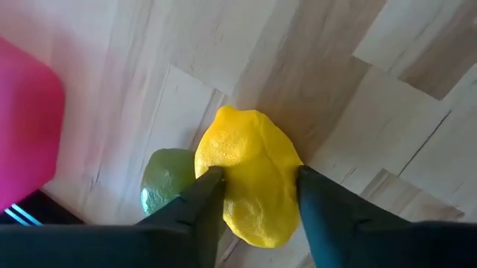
Relative to the hand, does the green fruit at (165, 179) fall on the left or right? Tell me briefly. Hmm, left.
Distance, please: fingertips to the yellow fruit at (250, 175). Tell me briefly. 17 mm.
